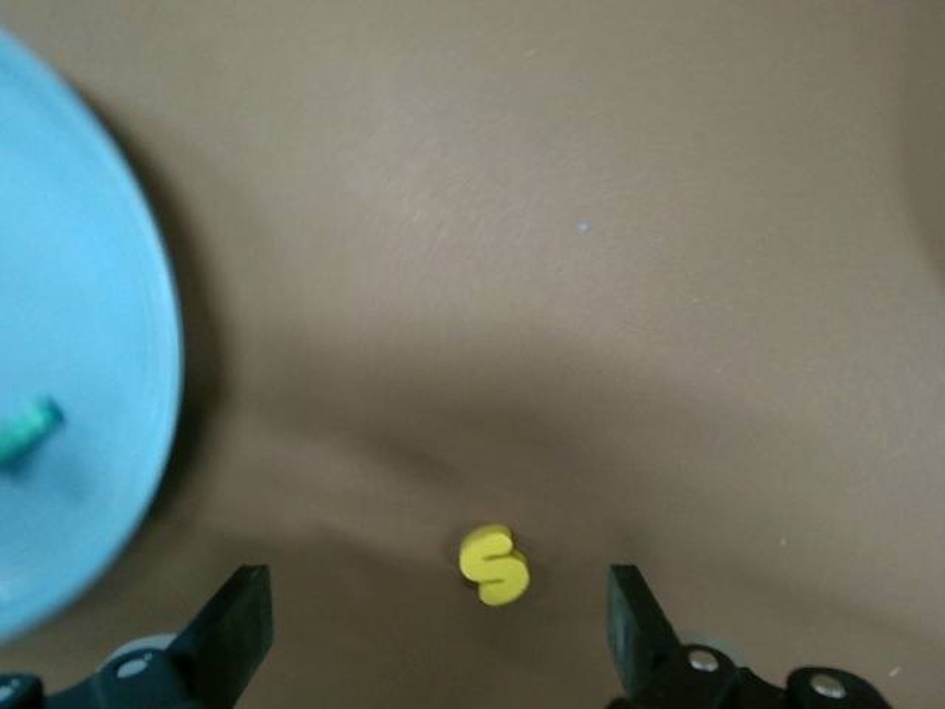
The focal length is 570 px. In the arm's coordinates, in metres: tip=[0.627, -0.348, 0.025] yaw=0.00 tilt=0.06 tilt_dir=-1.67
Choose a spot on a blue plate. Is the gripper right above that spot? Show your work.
Blue plate: at (90, 316)
Spot straight below the gripper: (447, 529)
Gap right in the image ≈ -0.110 m
Gap up in the image ≈ 0.075 m
Image right, in the arm's axes = (cos(yaw), sin(yaw)) = (cos(0.00), sin(0.00)) = (1.000, 0.000)
Image up, in the arm's axes = (-sin(yaw), cos(yaw)) = (0.000, 1.000)
Move = gap right × image right + gap up × image up = -0.110 × (1.000, 0.000) + 0.075 × (0.000, 1.000) = (-0.110, 0.075) m
New position = tip + move = (0.627, -0.348) + (-0.110, 0.075) = (0.517, -0.273) m
Distance to move = √((-0.110)² + 0.075²) = 0.133 m
Lined up (within 0.02 m)? 0.133 ≥ 0.02, so no
